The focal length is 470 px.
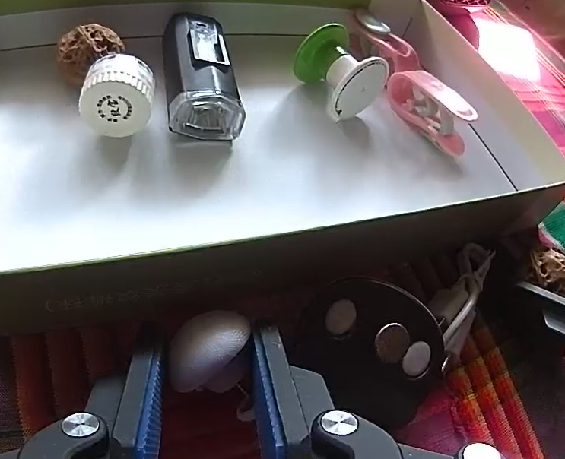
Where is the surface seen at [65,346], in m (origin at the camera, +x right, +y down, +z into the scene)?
(-0.060, 0.034, 0.118)

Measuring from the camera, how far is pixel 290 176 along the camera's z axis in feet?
0.593

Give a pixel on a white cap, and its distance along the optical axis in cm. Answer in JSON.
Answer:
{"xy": [116, 96], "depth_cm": 15.0}

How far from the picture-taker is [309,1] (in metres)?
0.228

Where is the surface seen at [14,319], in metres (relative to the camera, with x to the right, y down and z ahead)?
(-0.068, 0.024, 0.104)

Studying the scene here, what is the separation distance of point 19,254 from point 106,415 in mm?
73

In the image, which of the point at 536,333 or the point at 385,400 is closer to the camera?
the point at 385,400

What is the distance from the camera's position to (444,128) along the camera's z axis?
0.691 feet

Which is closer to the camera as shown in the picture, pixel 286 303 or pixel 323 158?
pixel 286 303

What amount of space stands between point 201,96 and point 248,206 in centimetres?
4.3

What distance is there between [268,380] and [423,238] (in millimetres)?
84

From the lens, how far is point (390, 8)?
25.1 centimetres

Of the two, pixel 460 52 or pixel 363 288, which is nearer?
pixel 363 288

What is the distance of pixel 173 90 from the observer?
17.1cm

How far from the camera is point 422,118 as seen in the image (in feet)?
0.712

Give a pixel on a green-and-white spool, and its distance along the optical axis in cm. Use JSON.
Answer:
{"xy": [347, 75], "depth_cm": 18.6}

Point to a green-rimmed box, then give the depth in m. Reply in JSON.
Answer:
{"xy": [130, 299], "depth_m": 0.116}

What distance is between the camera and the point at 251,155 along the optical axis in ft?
0.594

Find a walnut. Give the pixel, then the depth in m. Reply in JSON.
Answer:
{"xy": [90, 45], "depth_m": 0.161}

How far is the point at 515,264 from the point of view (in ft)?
0.623

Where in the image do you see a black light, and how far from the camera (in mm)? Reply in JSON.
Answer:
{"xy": [204, 75], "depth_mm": 168}

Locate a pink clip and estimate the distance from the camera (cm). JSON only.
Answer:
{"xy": [430, 106], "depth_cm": 21.1}

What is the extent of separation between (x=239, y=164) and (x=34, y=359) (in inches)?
4.02
